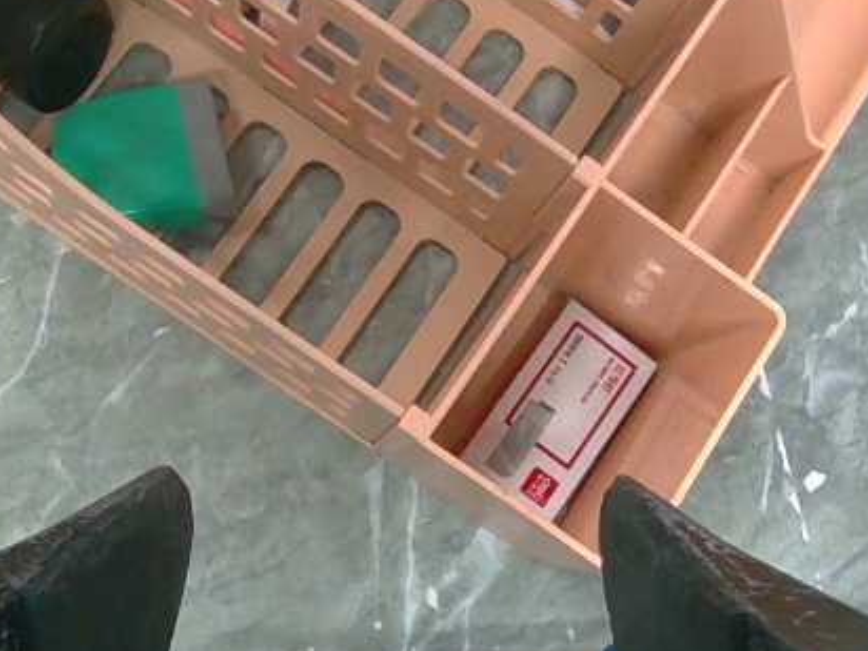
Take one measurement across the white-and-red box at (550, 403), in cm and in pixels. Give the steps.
Actual size: about 3.7 cm
Endpoints: (514, 378), (606, 442)
Size in the image = sqrt((606 - 514)^2 + (442 - 378)^2) = 112 px
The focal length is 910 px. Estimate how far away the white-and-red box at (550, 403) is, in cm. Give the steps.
Distance = focal length * actual size / size in the image = 910 * 3.7 / 112 = 30.1 cm
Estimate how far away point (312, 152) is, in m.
0.31
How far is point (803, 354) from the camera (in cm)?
33.4
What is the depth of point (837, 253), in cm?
34.2
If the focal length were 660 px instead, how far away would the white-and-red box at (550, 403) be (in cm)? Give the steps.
Distance = focal length * actual size / size in the image = 660 * 3.7 / 112 = 21.8 cm
